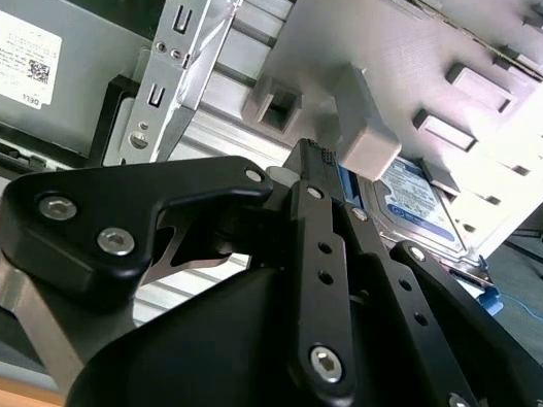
Tell me the depth offset from pixel column 156, row 168 to pixel column 479, row 249. Around 349 millimeters.
closer to camera: pixel column 306, row 361 or pixel column 464, row 145? Pixel column 306, row 361.
From where this photo was taken, how far away is pixel column 126, row 239? Around 77 millimeters.
